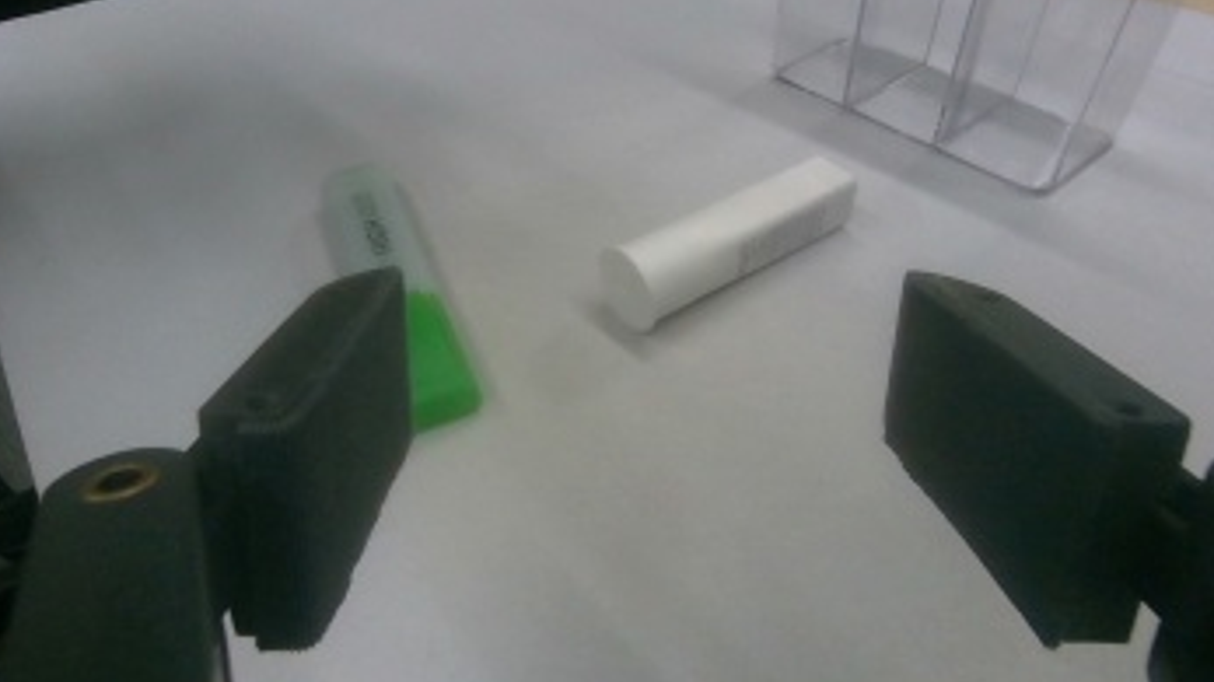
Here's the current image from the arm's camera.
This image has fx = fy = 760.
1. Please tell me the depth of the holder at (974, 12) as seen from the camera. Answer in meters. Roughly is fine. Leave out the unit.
0.25
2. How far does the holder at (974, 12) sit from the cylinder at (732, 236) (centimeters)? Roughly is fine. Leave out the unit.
12
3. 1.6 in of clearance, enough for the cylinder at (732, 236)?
Yes.
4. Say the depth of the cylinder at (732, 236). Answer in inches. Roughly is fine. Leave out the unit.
9
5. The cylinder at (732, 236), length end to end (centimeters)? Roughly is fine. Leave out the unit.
9
